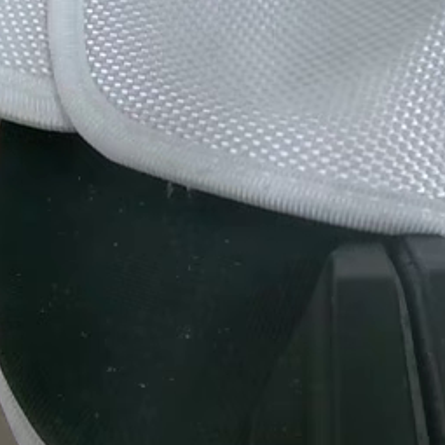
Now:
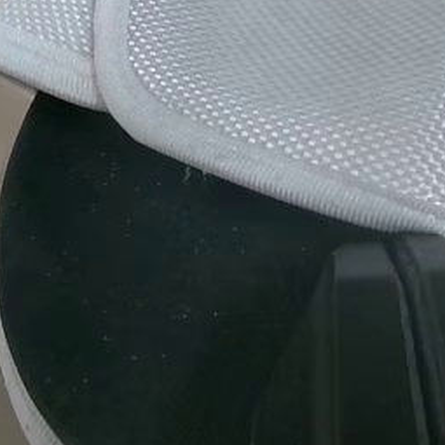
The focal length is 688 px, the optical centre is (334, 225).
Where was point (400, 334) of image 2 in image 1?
on the gripper
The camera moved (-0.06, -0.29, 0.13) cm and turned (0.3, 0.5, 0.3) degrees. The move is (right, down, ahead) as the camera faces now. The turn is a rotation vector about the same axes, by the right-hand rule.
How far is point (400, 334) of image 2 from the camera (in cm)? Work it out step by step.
In image 1: it moves with the camera, so can't triangulate
Depth by eye ~ 6.5 cm
